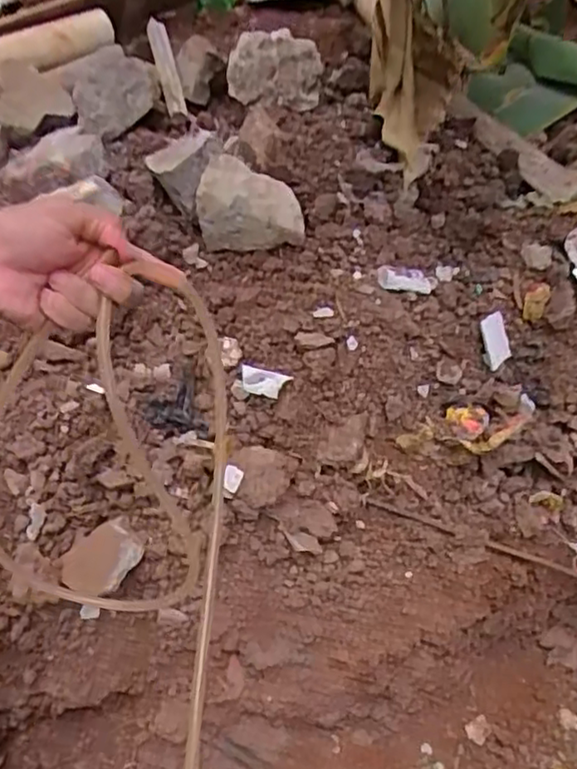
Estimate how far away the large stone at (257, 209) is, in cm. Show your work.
Edges: (195, 212), (302, 212)
Real span ~ 18.9 cm
Span in pixels = 302 - 195 = 107 px
Focal length ~ 660 px
Distance from the camera = focal length * real span / span in pixels = 660 * 18.9 / 107 = 116.6 cm
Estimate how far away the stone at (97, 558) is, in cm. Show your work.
Edges: (126, 523), (69, 588)
Real span ~ 12.6 cm
Span in pixels = sqrt((126 - 69)**2 + (588 - 523)**2) = 86 px
Distance from the camera = focal length * real span / span in pixels = 660 * 12.6 / 86 = 96.7 cm
